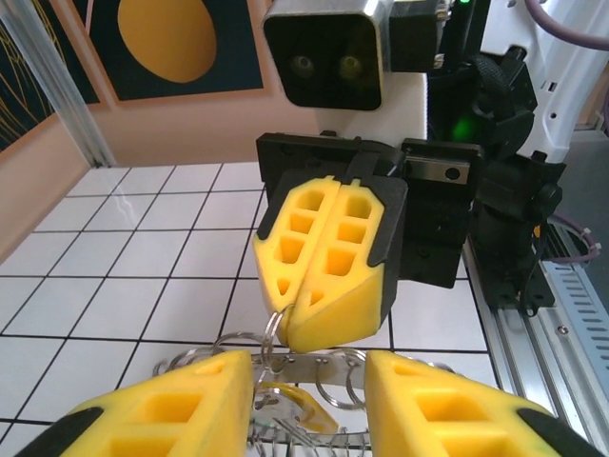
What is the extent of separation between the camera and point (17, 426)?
393 millimetres

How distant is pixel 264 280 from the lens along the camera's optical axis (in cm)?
13.2

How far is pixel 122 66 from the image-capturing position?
0.723 m

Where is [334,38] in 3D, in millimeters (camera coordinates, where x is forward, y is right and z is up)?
(127, 11, 65)

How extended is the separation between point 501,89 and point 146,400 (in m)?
0.263

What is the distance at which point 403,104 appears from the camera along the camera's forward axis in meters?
0.154

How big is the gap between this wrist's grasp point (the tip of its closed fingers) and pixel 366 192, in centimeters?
7.5

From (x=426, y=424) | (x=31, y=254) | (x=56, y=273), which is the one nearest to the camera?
(x=426, y=424)

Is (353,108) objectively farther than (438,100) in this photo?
No

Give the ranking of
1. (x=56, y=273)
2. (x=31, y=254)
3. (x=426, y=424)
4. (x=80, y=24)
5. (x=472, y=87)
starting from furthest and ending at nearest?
(x=80, y=24) > (x=31, y=254) > (x=56, y=273) > (x=472, y=87) > (x=426, y=424)

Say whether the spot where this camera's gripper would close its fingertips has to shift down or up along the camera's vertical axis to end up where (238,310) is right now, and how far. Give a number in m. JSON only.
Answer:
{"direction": "down", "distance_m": 0.066}

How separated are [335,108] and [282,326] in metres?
0.091

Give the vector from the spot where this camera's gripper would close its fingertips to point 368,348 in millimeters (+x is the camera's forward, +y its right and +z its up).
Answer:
(317, 71, -95)

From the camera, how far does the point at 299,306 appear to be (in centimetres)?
12.4

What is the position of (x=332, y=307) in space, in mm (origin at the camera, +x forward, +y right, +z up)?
(123, 10, -25)

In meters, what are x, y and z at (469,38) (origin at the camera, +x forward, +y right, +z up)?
(0.219, 0.098, 0.113)

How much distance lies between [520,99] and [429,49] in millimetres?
174

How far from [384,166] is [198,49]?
2.160 ft

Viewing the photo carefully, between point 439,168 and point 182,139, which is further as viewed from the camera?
point 182,139

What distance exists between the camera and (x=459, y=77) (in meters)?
0.231

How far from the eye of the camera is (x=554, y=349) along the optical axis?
0.384m

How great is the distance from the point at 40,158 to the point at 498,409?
34.05 inches

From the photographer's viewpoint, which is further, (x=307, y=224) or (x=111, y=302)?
(x=111, y=302)

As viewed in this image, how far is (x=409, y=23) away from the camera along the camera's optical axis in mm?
119

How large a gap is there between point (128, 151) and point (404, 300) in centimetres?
70.3

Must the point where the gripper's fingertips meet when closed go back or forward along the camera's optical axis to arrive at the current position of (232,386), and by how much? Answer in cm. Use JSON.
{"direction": "back", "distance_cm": 2.0}

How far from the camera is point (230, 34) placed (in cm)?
66.6
